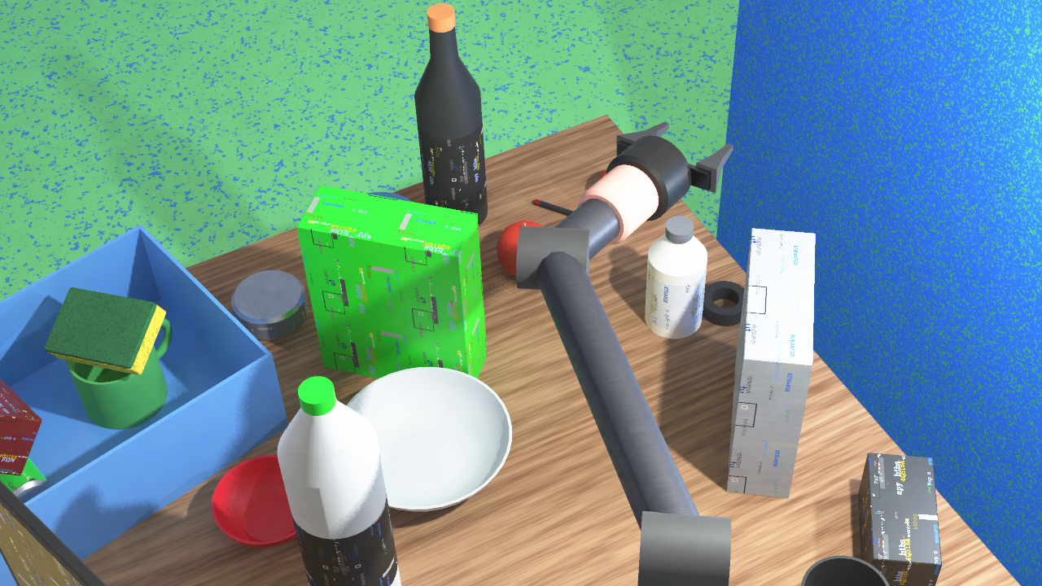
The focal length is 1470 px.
Q1. Camera distance of the box near <899, 519>?
1) 1.41 meters
2) 2.61 meters
3) 0.76 meters
4) 4.83 meters
A1. 1) 1.41 meters

Q2. Please determine how far apart the box near <899, 519> and the spot at pixel <167, 533> are.
1) 0.73 meters
2) 1.03 meters
A2. 1) 0.73 meters

Q3. Who's farther from the camera here, the spot at pixel <154, 61> or the bowl near <254, 504>?
1) the bowl near <254, 504>
2) the spot at pixel <154, 61>
A3. 2) the spot at pixel <154, 61>

